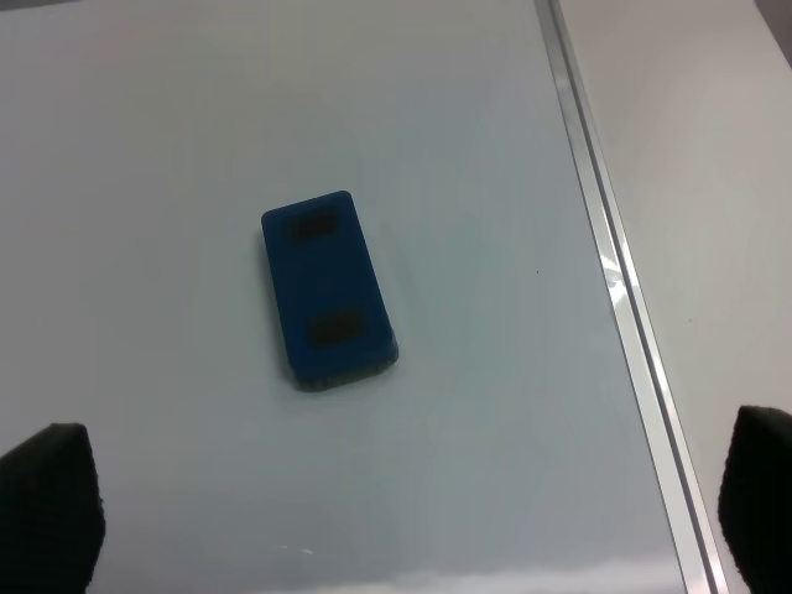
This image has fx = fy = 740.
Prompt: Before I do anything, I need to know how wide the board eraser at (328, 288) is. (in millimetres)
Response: I'd estimate 55 millimetres.

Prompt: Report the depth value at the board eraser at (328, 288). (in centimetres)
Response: Estimated at 40.1 centimetres.

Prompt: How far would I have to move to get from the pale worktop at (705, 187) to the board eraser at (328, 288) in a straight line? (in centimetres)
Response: Looks like 23.1 centimetres.

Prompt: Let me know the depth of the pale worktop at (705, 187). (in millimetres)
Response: 442 millimetres.

